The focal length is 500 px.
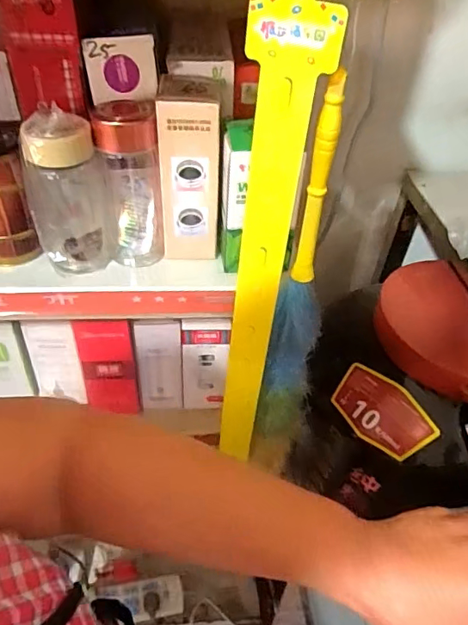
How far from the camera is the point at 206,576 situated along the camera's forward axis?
45.68 inches

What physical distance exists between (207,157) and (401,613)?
0.427 meters

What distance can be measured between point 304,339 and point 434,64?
536 mm

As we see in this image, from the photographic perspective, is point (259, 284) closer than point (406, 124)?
Yes

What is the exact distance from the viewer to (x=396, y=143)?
852 mm

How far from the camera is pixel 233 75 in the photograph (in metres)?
0.522

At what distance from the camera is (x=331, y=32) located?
12.48 inches

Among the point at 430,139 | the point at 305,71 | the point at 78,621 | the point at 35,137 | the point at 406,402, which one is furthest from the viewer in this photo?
the point at 430,139

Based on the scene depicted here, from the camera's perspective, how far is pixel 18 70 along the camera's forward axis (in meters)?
0.505

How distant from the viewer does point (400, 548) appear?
0.277 meters

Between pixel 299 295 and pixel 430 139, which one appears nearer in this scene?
pixel 299 295

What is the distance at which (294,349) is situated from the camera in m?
0.513

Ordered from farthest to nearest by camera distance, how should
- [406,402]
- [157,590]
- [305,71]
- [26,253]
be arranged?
1. [157,590]
2. [406,402]
3. [26,253]
4. [305,71]

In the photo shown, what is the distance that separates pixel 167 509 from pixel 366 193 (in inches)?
29.40

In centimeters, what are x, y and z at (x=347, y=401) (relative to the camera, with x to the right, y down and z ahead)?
(16.2, 12.8, 71.6)

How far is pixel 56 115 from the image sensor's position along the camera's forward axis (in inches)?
17.99

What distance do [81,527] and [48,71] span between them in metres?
0.433

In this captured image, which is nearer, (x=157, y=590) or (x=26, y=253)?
(x=26, y=253)

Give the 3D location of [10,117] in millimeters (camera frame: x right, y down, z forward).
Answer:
(-239, -209, 534)

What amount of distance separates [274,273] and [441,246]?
1.535 feet

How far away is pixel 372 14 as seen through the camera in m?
0.625

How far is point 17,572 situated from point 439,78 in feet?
2.744

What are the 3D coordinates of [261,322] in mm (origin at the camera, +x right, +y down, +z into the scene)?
(28, 10, 497)
